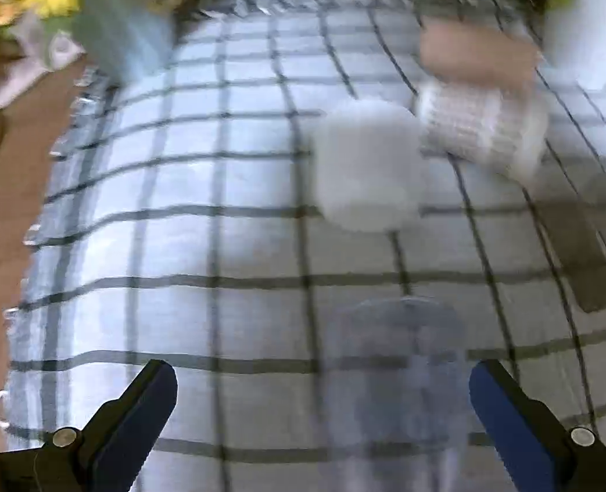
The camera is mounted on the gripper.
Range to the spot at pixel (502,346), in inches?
The camera is 7.3 inches from the spot at pixel (502,346).
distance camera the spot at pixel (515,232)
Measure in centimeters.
About 22.1 centimeters from the camera.
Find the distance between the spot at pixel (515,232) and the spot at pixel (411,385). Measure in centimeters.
Close to 13.2 centimeters.
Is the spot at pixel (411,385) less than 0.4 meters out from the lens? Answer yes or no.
Yes
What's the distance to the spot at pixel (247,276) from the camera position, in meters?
Somewhere near 0.223 meters.
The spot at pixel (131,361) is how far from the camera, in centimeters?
20.2 centimeters from the camera.
